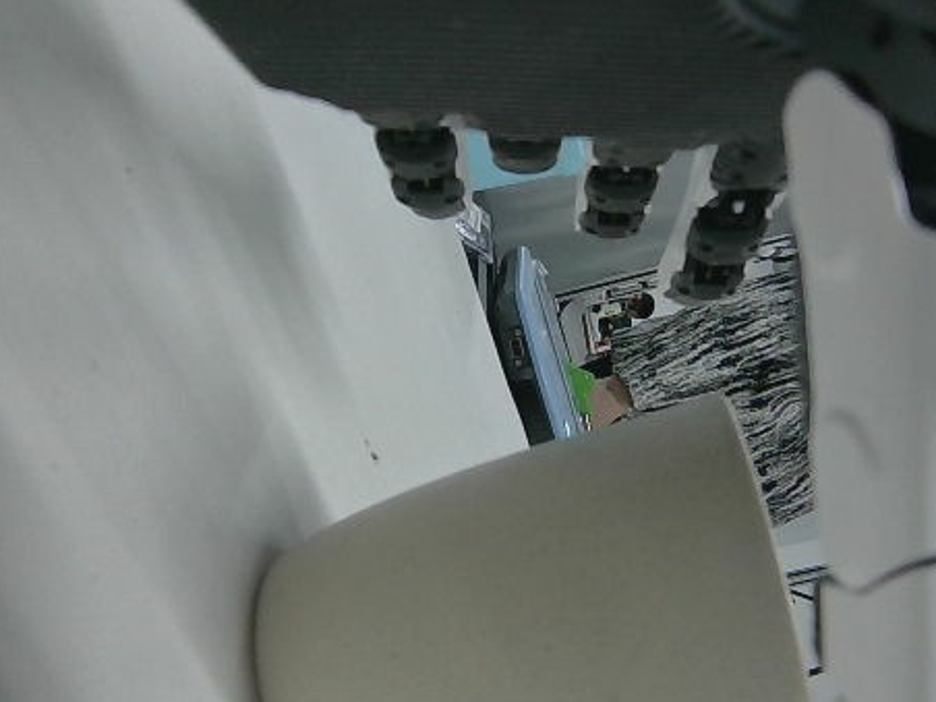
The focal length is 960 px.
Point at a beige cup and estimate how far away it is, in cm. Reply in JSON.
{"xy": [558, 616], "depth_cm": 17.2}
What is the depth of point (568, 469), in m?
0.189
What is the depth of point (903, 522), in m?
0.095
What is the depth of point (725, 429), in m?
0.185
